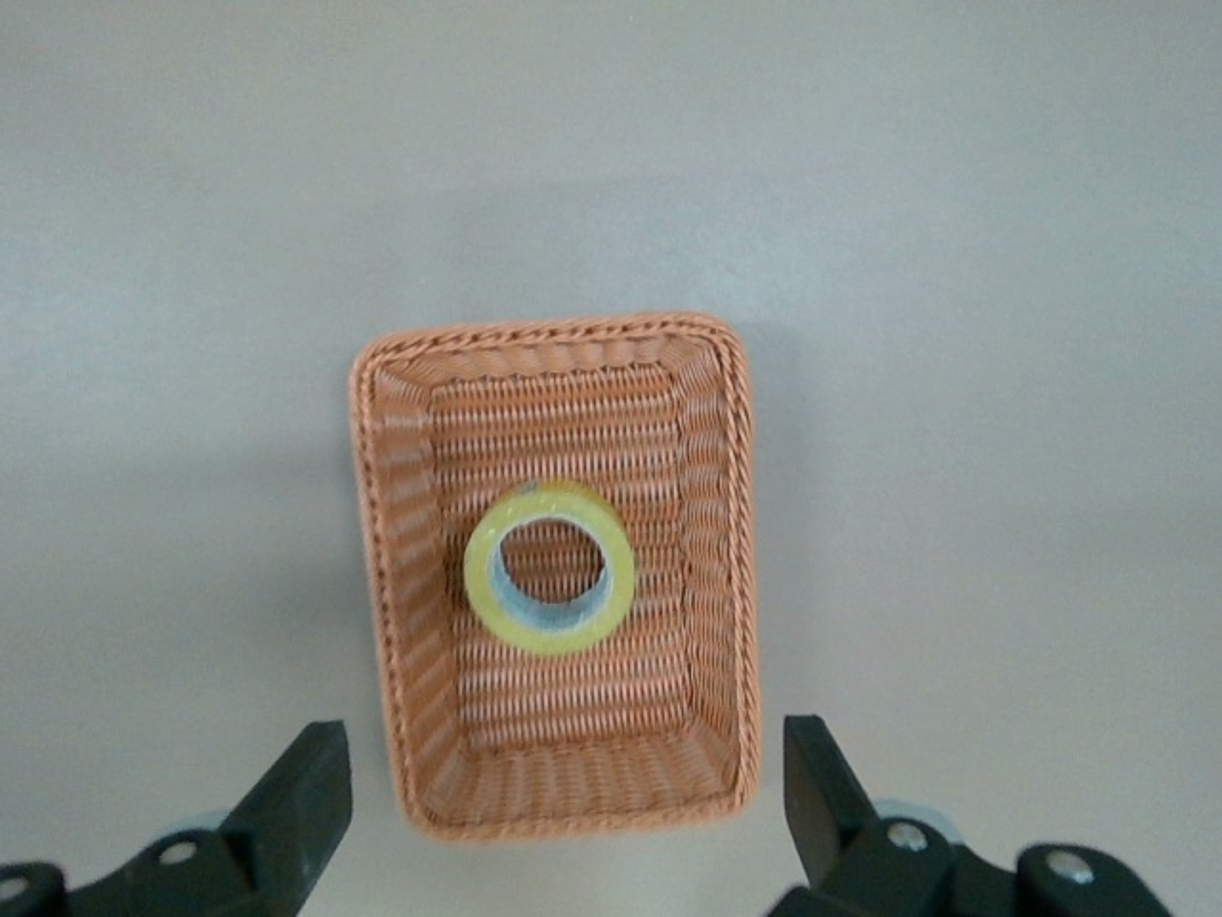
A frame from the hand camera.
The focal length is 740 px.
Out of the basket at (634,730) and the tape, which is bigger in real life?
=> the basket
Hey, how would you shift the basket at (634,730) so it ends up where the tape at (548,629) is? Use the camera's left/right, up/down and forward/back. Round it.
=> 6 cm to the left / 9 cm up / 6 cm back
